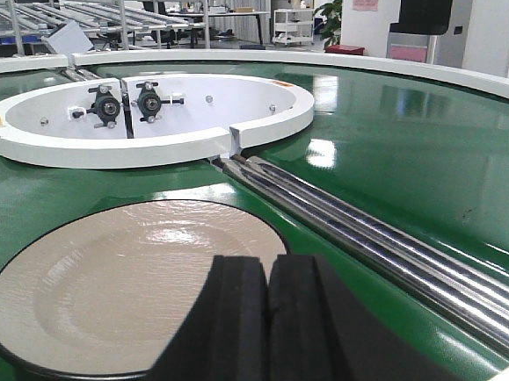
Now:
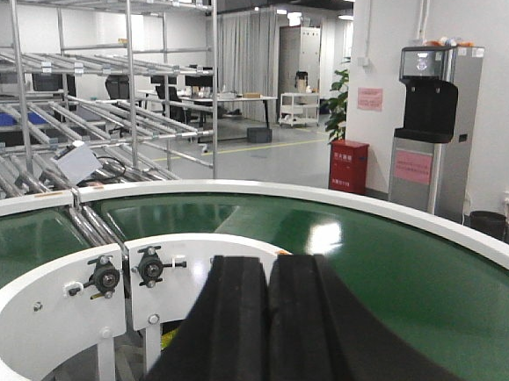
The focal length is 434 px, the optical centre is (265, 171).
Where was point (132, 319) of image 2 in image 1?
hidden
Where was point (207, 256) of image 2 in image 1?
[203, 94]
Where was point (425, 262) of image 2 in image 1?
[413, 92]
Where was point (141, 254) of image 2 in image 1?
[139, 89]
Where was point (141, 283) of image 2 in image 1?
[141, 118]
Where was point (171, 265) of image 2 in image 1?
[169, 101]
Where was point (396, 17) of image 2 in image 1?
out of view
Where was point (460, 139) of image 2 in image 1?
[455, 31]
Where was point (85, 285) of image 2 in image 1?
[88, 111]
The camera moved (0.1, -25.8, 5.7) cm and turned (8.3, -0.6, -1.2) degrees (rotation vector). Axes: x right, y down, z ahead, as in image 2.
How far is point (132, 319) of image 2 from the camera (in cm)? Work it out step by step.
Match in image 1: hidden, so can't triangulate
Estimated depth ≈ 109.4 cm
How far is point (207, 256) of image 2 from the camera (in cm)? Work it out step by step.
Match in image 1: (203, 94)
Lens distortion: small
Corrected for the turn = (203, 94) rotated by (-8.3, 0.6, 1.2) degrees = (209, 157)
Shift in y = 157 − 256 = -99 px
Pixels from centre = 157 − 171 = -14 px
Depth = (focal length × move down − pixels from centre × move ahead) ÷ shift = (434 × (-25.8) − (-14) × 5.7) ÷ (-99) = (-11197.2 − (-79.8)) ÷ (-99) = -11117.4 ÷ (-99) = 112.3 cm
